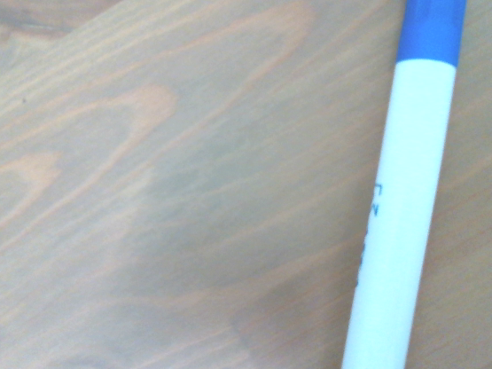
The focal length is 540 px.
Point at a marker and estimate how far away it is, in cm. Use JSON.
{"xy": [431, 36], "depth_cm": 13.1}
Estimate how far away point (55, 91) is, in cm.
15.5
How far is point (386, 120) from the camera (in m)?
0.145
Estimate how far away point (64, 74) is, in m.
0.154
